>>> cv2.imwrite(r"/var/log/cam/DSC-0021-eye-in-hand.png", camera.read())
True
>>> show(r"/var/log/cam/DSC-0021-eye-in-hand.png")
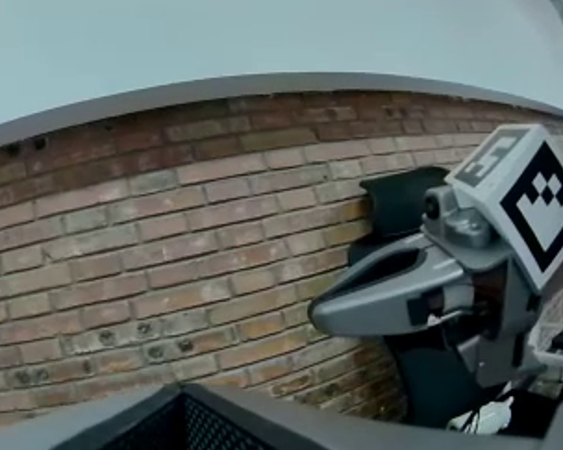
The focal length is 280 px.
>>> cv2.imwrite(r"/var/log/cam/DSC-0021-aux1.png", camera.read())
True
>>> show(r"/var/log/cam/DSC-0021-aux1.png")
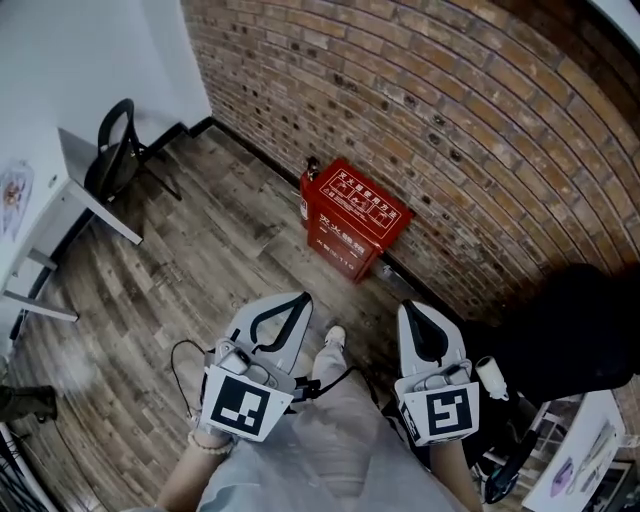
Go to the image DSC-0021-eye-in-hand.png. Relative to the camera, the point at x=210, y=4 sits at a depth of 60.1 centimetres.
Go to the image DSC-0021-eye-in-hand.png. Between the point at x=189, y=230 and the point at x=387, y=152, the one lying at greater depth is the point at x=387, y=152.
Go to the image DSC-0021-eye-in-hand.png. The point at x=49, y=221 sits 50.2 centimetres from the camera.
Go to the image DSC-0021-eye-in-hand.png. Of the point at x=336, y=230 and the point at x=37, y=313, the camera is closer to the point at x=37, y=313.
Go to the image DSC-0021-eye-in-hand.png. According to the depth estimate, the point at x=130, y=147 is 61.2 centimetres from the camera.
